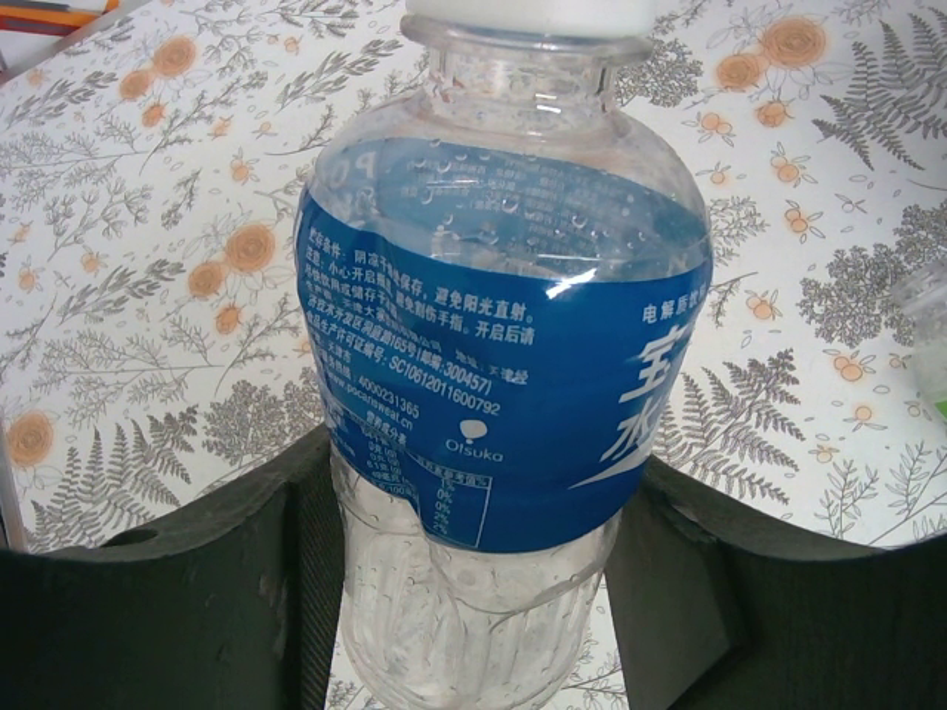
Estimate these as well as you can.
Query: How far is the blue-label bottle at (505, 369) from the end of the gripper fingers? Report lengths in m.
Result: About 0.076 m.
